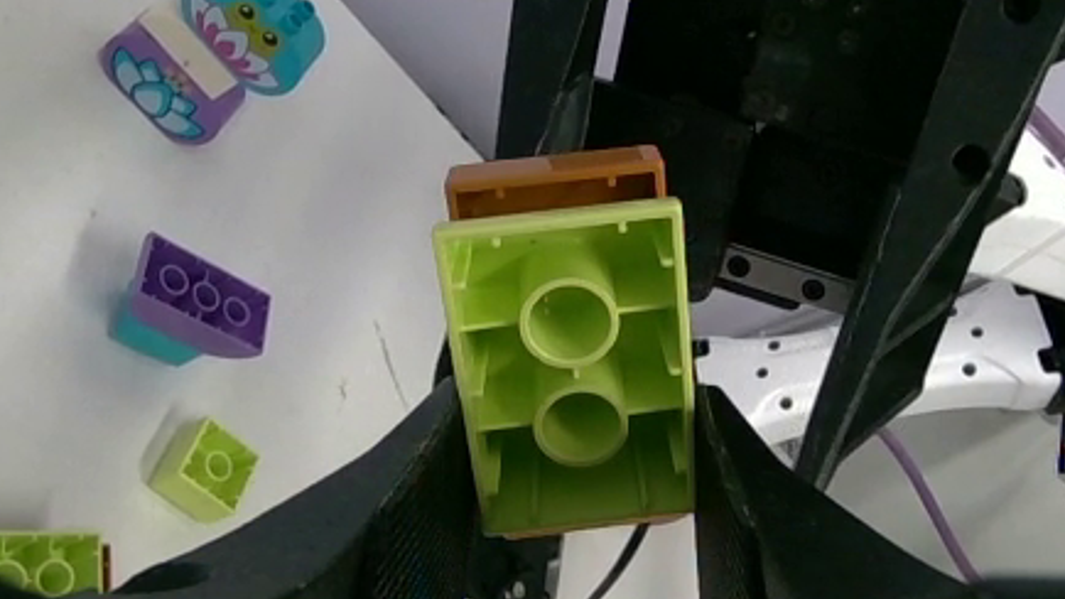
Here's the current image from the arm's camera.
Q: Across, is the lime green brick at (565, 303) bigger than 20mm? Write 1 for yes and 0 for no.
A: 1
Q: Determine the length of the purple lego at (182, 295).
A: approx. 61mm
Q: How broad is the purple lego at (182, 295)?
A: approx. 35mm
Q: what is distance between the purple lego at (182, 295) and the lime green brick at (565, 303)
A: approx. 330mm
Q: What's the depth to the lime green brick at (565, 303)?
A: approx. 127mm
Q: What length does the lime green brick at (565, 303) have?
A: approx. 43mm
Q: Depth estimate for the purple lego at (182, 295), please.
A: approx. 404mm
